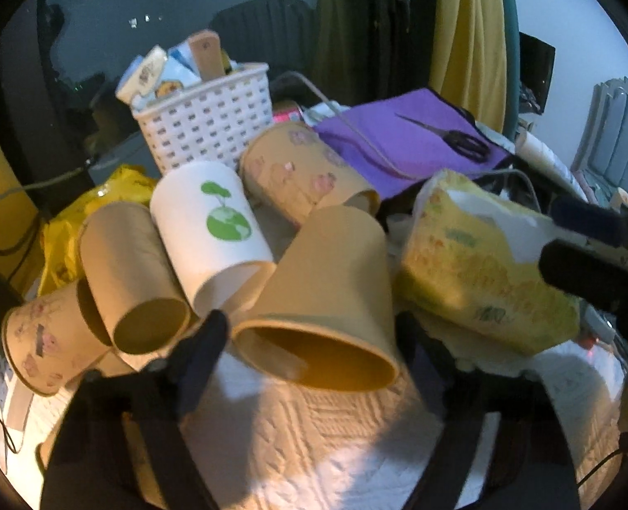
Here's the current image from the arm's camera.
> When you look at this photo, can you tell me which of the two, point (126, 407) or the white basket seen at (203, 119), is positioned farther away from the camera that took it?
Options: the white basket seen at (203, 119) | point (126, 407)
the white basket seen at (203, 119)
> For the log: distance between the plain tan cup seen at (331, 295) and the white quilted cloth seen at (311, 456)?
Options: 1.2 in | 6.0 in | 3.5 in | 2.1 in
3.5 in
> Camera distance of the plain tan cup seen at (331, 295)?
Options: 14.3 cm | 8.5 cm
8.5 cm
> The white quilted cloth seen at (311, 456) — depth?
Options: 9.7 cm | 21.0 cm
9.7 cm
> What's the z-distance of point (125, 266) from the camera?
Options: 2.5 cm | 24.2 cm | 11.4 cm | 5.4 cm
11.4 cm
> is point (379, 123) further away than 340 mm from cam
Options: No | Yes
No
